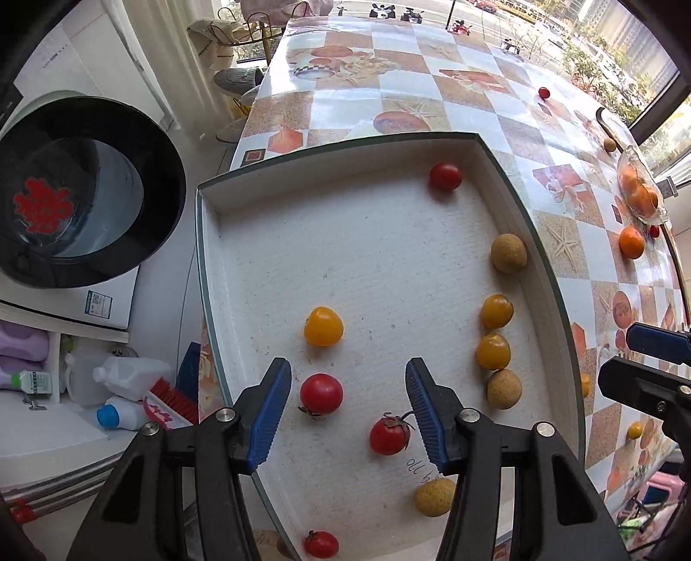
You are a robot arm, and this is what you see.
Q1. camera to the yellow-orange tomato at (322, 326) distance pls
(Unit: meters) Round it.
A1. 0.14 m.

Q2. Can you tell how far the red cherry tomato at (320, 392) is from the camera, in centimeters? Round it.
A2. 13 cm.

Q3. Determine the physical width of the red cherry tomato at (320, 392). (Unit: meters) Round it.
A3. 0.02 m.

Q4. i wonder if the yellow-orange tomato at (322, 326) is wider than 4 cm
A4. No.

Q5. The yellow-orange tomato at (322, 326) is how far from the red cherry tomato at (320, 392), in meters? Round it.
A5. 0.04 m.

